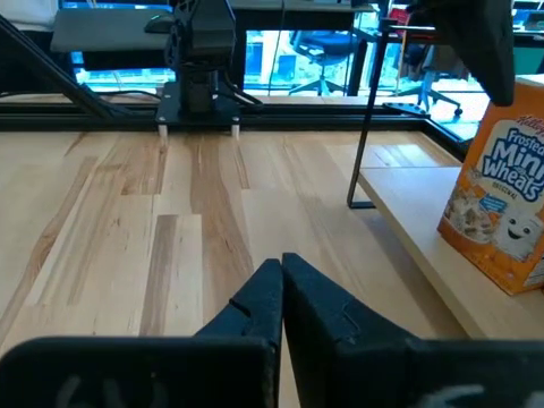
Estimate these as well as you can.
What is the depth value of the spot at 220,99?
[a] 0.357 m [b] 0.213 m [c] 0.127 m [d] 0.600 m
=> d
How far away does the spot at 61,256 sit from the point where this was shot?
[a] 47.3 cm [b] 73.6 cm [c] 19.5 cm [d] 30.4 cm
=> d
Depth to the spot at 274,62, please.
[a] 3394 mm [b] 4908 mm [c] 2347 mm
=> a
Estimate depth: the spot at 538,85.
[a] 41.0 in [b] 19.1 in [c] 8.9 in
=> c
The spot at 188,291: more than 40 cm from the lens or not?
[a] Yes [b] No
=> b
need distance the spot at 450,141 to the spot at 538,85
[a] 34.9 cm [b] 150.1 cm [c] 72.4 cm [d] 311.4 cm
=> a
